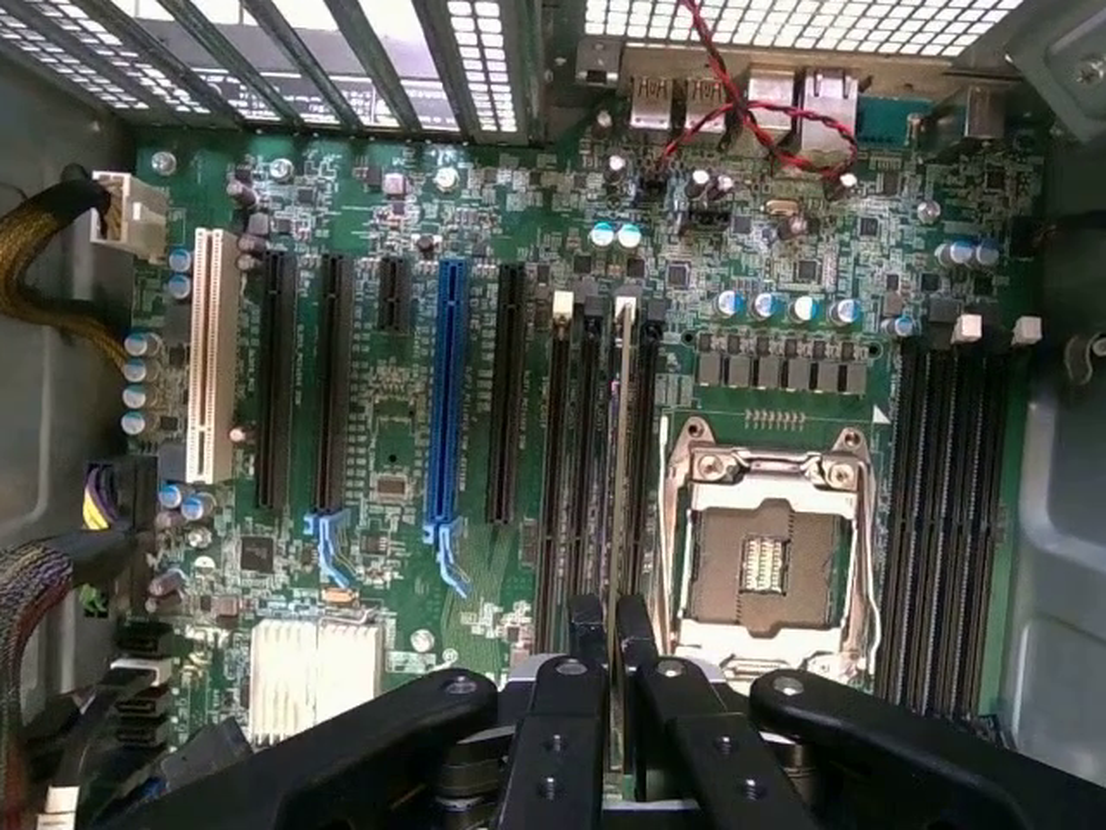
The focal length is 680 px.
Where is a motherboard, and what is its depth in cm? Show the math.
Position in the image: (455, 389)
Edge pixels: (132, 439), (1021, 401)
Span in the image = √((1021 − 132)² + (439 − 401)²) = 890 px
Actual span ≈ 31.8 cm
Distance from the camera = focal length × actual span / span in the image = 680 × 31.8 / 890 = 24.3 cm
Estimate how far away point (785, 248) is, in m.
0.239
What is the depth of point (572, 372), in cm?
23.8
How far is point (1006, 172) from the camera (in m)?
0.238
